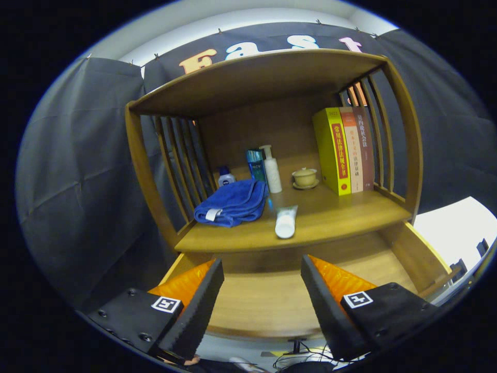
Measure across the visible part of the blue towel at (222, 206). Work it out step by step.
Physical size ≈ 20.1 cm
Endpoints: (194, 215), (267, 194)
Size in the image = √((267 - 194)² + (215 - 194)²) = 76 px
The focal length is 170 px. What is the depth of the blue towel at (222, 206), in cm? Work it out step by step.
Depth = focal length · physical size / size in the image = 170 · 20.1 / 76 = 45.0 cm
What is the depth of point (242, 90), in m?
0.380
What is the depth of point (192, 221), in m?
0.431
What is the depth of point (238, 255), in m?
0.445
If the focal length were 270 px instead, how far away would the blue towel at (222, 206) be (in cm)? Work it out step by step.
Depth = focal length · physical size / size in the image = 270 · 20.1 / 76 = 71.4 cm
